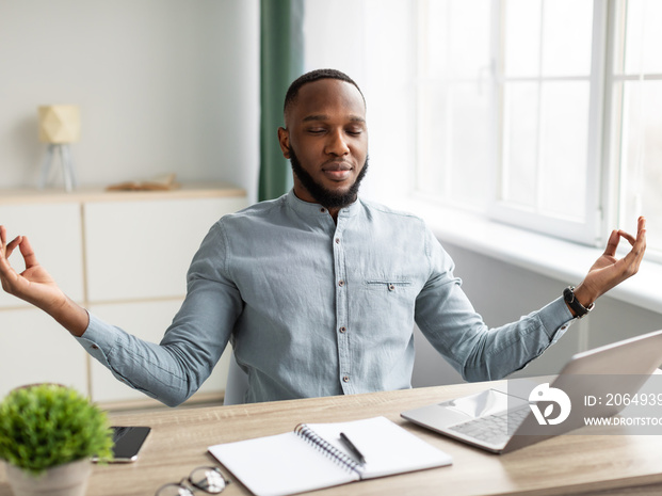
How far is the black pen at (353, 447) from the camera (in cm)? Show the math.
Opposite edges: (339, 433), (364, 463)
Real size parallel to the image plane ≈ 6.0 cm
Apparent size = sqrt((364 - 339)^2 + (463 - 433)^2) = 39 px
Focal length ≈ 810 px
Distance = focal length * real size / apparent size = 810 * 6.0 / 39 = 124.6 cm
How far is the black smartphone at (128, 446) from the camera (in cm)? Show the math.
Opposite edges: (111, 429), (151, 429)
Real size parallel to the image plane ≈ 6.5 cm
Apparent size = 151 - 111 = 40 px
Distance = focal length * real size / apparent size = 810 * 6.5 / 40 = 131.6 cm
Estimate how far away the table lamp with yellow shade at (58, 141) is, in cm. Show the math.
Opposite edges: (66, 104), (66, 191)
Real size parallel to the image plane ≈ 38.7 cm
Apparent size = 191 - 104 = 87 px
Distance = focal length * real size / apparent size = 810 * 38.7 / 87 = 360.3 cm
